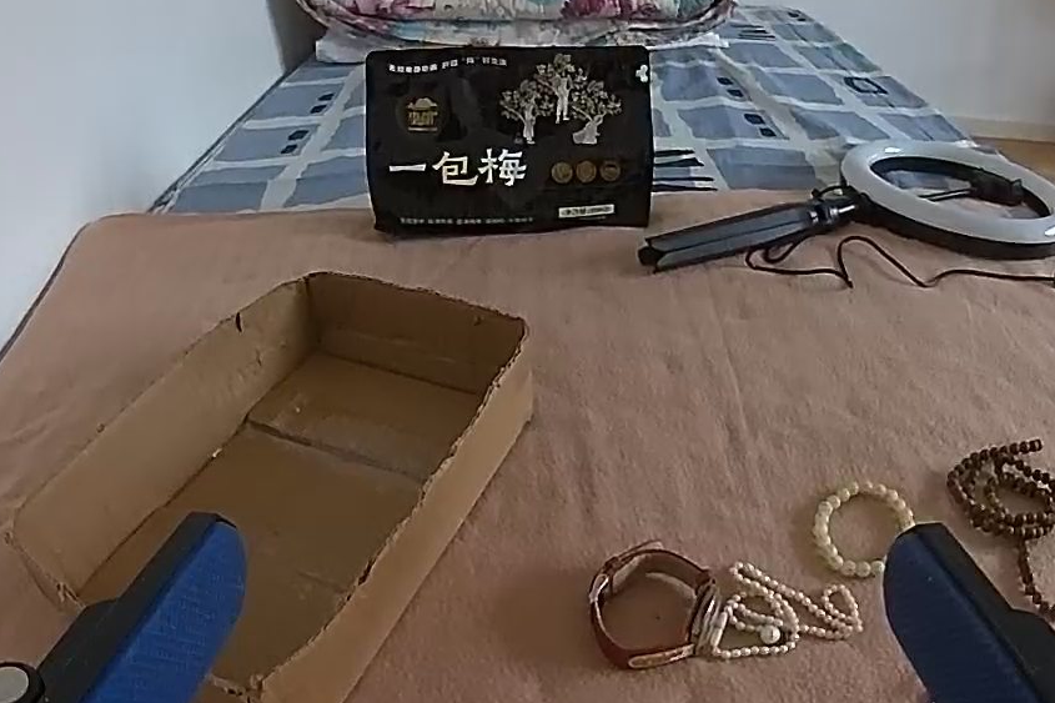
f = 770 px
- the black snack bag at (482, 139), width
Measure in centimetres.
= 15
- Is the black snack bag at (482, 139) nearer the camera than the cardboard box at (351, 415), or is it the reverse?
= cardboard box
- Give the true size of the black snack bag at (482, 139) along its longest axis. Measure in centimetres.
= 24
